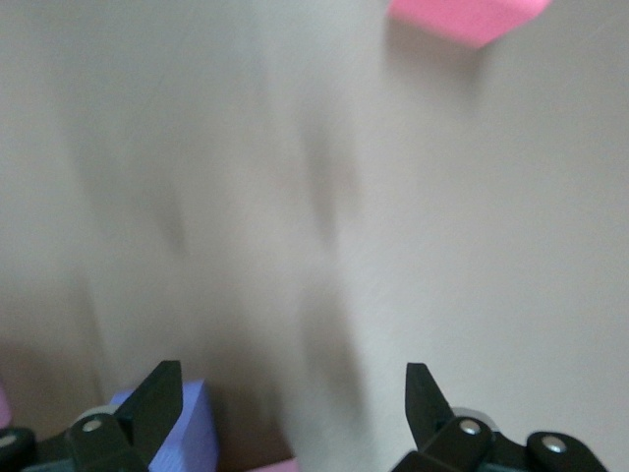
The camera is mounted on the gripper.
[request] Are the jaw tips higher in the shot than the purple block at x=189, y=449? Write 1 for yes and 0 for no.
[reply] 1
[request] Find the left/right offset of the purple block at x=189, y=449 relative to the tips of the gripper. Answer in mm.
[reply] left: 61
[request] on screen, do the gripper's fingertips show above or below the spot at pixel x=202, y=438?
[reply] above
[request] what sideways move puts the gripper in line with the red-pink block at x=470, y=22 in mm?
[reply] right: 91
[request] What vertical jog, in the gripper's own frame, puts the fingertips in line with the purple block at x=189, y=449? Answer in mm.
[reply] down: 57
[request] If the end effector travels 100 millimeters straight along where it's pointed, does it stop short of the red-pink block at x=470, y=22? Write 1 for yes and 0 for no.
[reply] 0
